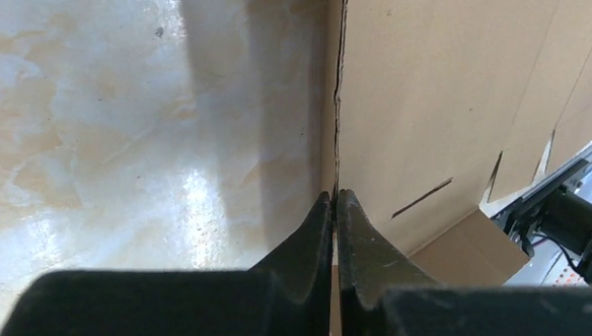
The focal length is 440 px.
[request] Estimate how far pixel <24, 252> lies from pixel <285, 107> in the physical scene.
[reply] 0.097 meters
[request] Tell me the distance from the viewpoint to pixel <416, 218>.
[reply] 0.294 meters
[request] Find the depth of pixel <255, 13>.
[reply] 0.141 meters
[request] what is distance of pixel <285, 107> to the camera
[reply] 0.173 meters
